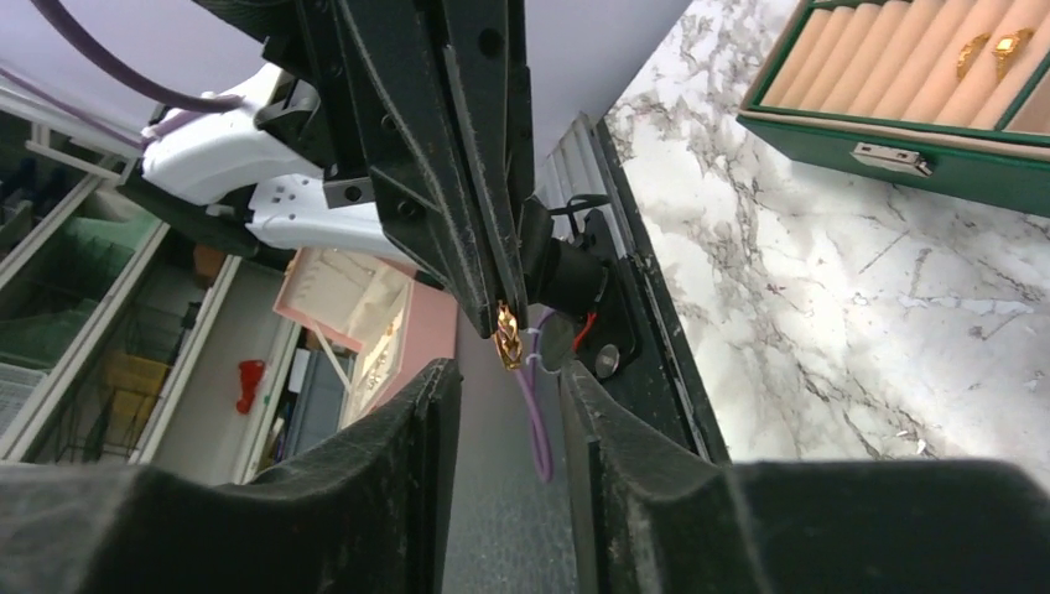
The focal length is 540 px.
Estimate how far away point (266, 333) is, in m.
2.447
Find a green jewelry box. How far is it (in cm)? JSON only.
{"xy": [982, 166], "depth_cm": 21.5}
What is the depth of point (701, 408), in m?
0.365
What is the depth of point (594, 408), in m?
0.101
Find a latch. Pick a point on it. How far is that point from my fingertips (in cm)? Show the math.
Where the fingertips would meet: at (508, 368), depth ~ 14.9 cm
Latch: at (887, 157), depth ~ 24.5 cm
Forward = object depth - fingertip depth = 24.5 - 14.9 = 9.6 cm
Right of the fingertips ~ 17.1 cm
Down from the fingertips ~ -8.5 cm
Total distance = sqrt(forward**2 + right**2 + down**2) = sqrt(9.6**2 + 17.1**2 + (-8.5)**2) = 21.4 cm
